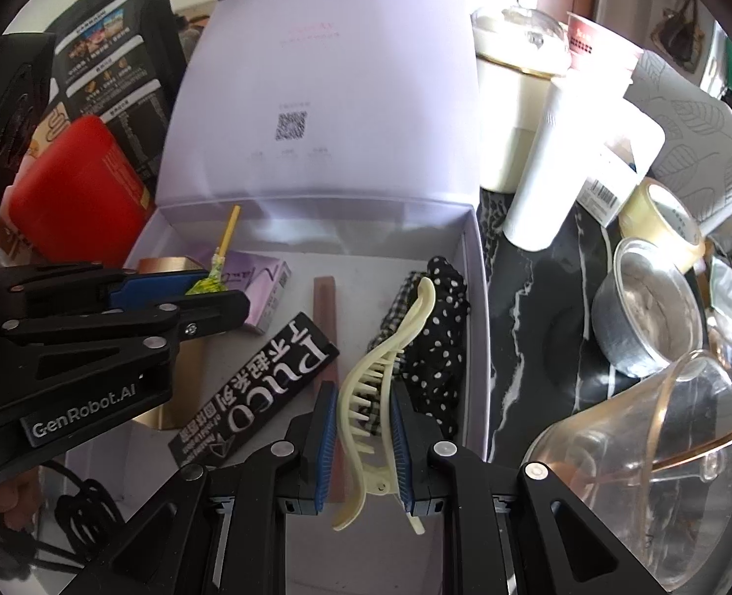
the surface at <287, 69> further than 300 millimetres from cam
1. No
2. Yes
1. No
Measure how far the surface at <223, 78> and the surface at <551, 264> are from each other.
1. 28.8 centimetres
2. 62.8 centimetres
1. 28.8 centimetres
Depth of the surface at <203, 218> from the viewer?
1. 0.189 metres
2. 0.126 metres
1. 0.189 metres
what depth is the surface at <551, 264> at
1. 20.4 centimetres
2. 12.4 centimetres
1. 20.4 centimetres
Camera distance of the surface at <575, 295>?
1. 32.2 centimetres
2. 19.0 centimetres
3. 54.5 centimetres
2. 19.0 centimetres
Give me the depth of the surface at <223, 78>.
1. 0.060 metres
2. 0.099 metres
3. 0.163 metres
3. 0.163 metres
